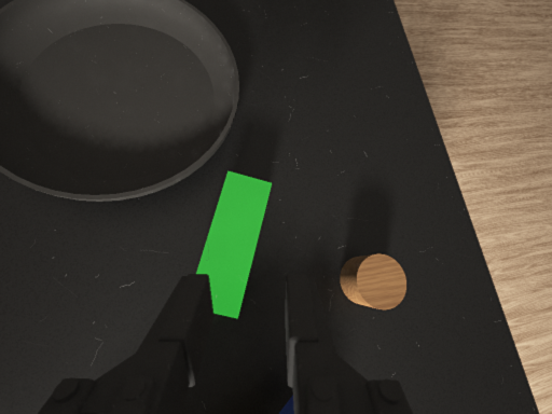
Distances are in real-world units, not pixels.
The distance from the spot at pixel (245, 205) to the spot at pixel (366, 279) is 10 cm.
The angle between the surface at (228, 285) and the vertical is 90 deg.
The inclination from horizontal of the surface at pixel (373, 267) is 0 deg.
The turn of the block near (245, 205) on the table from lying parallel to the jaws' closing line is 77 deg.
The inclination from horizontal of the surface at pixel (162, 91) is 0 deg.
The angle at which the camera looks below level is 73 deg.
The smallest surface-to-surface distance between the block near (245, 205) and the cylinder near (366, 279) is 7 cm.
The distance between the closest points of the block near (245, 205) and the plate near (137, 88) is 2 cm.
